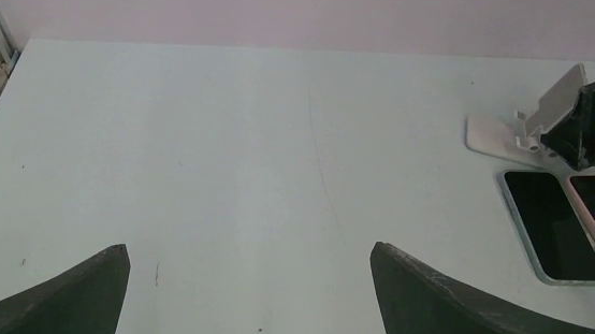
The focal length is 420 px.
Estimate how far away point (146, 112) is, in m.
0.563
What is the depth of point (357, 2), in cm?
59.4
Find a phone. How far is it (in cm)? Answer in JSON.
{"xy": [557, 244], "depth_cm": 47.1}
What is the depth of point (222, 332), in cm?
40.1
